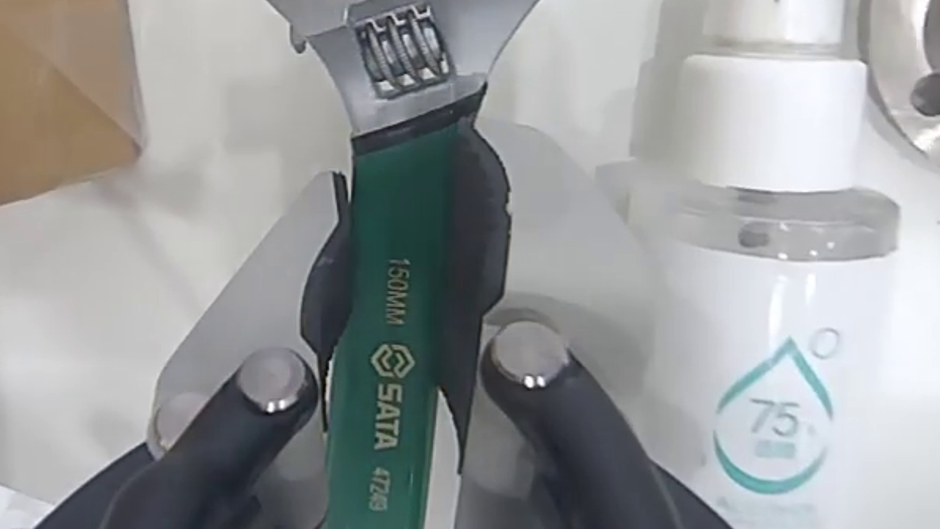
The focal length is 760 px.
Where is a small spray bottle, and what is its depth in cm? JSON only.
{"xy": [762, 241], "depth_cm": 10.2}
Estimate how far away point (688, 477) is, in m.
0.11
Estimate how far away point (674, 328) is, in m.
0.11
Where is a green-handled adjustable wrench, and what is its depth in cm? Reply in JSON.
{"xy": [407, 27], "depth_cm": 11.6}
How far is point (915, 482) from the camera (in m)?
0.13
